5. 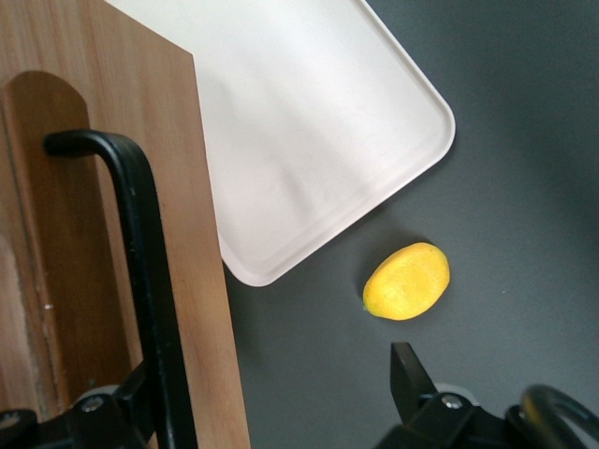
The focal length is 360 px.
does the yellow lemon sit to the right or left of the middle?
right

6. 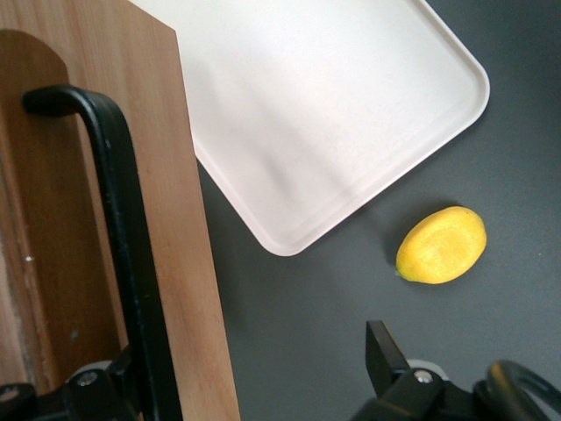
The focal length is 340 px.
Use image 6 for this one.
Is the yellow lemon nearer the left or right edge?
right

